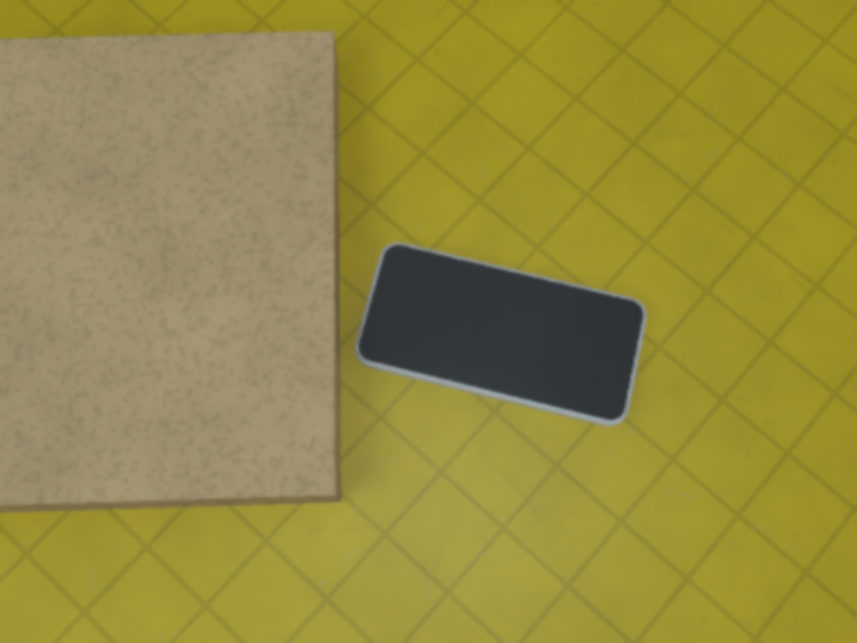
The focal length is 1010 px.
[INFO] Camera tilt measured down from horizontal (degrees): 74 deg
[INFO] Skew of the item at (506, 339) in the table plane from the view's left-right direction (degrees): 14 deg
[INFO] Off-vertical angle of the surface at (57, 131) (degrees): 90 deg
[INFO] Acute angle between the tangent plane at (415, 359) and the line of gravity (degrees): 90 deg
